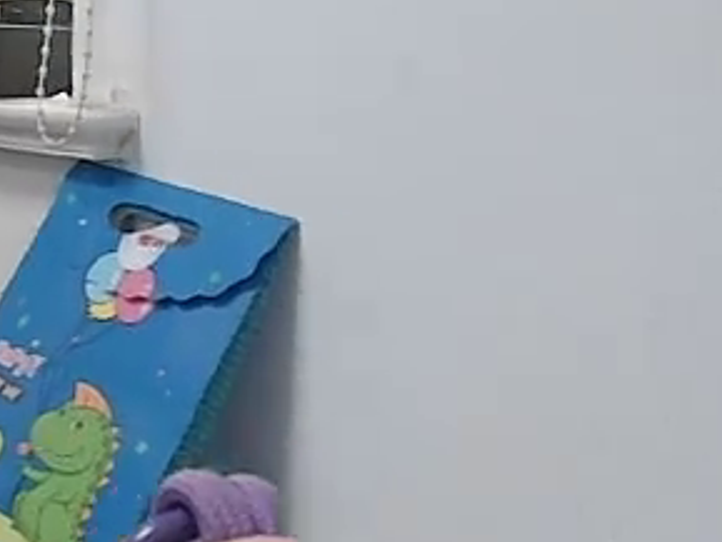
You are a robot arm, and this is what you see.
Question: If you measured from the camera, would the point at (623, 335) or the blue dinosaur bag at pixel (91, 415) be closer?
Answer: point at (623, 335)

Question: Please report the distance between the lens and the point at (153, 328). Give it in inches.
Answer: 26.3

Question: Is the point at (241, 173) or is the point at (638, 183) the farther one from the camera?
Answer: point at (241, 173)

